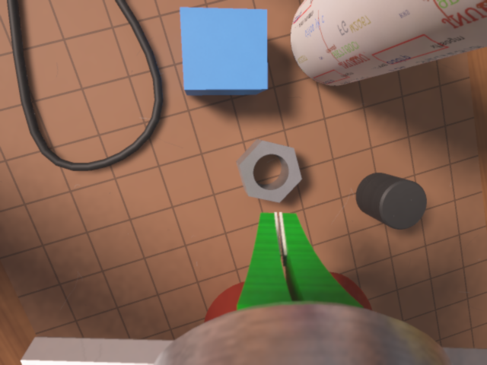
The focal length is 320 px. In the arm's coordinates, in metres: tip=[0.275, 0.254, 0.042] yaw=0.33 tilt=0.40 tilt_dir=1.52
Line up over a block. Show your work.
Block: at (224, 51)
Going straight down, the gripper lands at: (249, 182)
Gap right in the picture ≈ -0.016 m
Gap up in the picture ≈ 0.066 m
Picture right, in the arm's axes = (cos(yaw), sin(yaw)) = (cos(0.33), sin(0.33)) = (0.946, 0.324)
Picture up, in the arm's axes = (-sin(yaw), cos(yaw)) = (-0.324, 0.946)
Move = gap right × picture right + gap up × picture up = -0.016 × (0.946, 0.324) + 0.066 × (-0.324, 0.946) = (-0.037, 0.057) m
New position = tip + move = (0.275, 0.254) + (-0.037, 0.057) = (0.238, 0.311) m
Distance to move = √((-0.037)² + 0.057²) = 0.068 m
Already lined up (within 0.02 m)? 0.068 ≥ 0.02, so no
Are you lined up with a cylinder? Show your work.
Cylinder: at (391, 200)
Going straight down, the gripper lands at: (249, 182)
Gap right in the picture ≈ 0.078 m
Gap up in the picture ≈ -0.009 m
Picture right, in the arm's axes = (cos(yaw), sin(yaw)) = (cos(0.33), sin(0.33)) = (0.946, 0.324)
Picture up, in the arm's axes = (-sin(yaw), cos(yaw)) = (-0.324, 0.946)
Move = gap right × picture right + gap up × picture up = 0.078 × (0.946, 0.324) + (-0.009) × (-0.324, 0.946) = (0.077, 0.017) m
New position = tip + move = (0.275, 0.254) + (0.077, 0.017) = (0.352, 0.271) m
Distance to move = √(0.077² + 0.017²) = 0.079 m
Lined up (within 0.02 m)? 0.079 ≥ 0.02, so no
